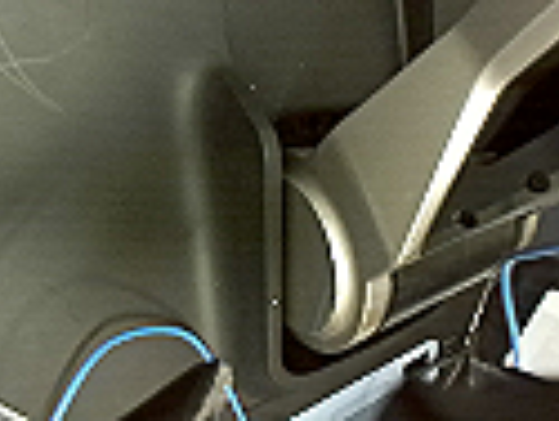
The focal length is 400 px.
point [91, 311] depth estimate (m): 0.217
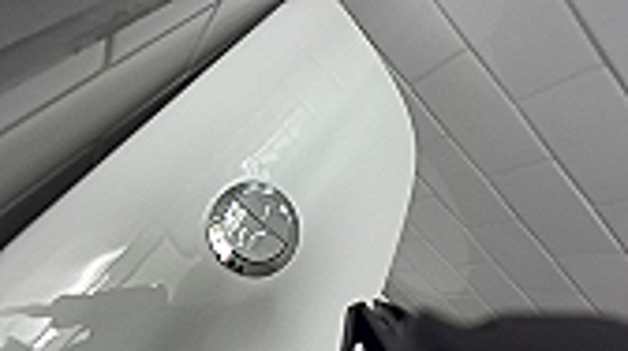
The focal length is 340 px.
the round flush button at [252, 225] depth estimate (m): 0.211
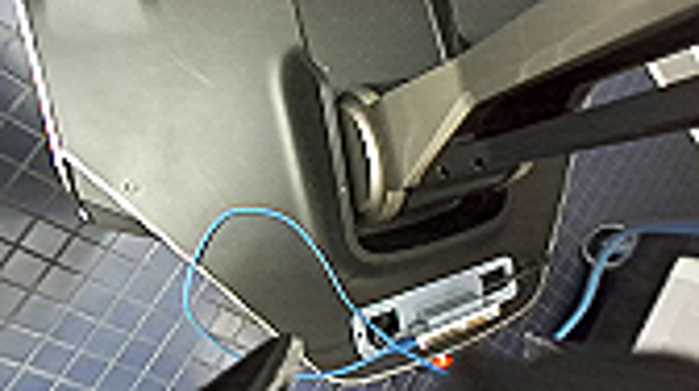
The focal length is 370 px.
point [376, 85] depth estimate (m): 0.422
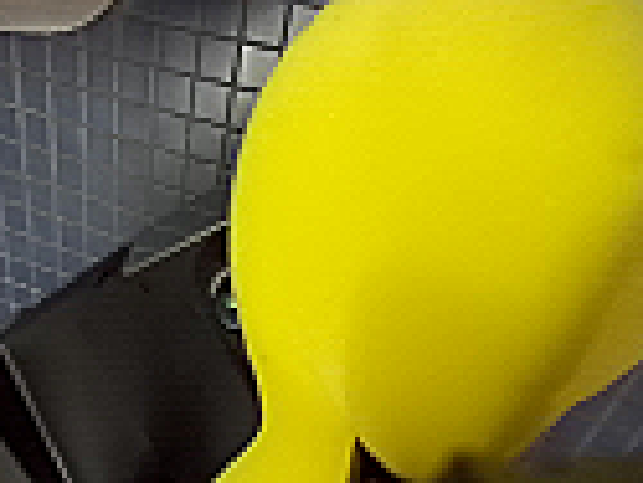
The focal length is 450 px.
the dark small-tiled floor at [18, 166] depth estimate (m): 0.667
